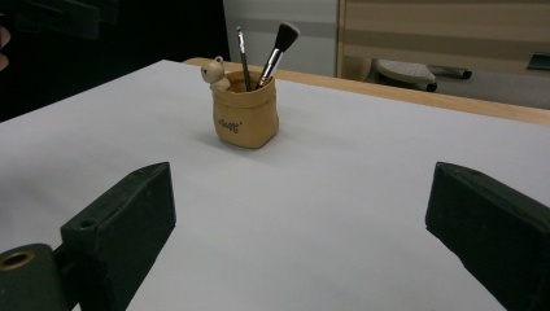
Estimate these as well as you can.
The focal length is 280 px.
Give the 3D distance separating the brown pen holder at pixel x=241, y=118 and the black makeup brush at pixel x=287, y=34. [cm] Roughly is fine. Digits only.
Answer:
11
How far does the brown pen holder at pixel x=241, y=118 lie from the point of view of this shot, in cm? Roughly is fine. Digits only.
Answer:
33
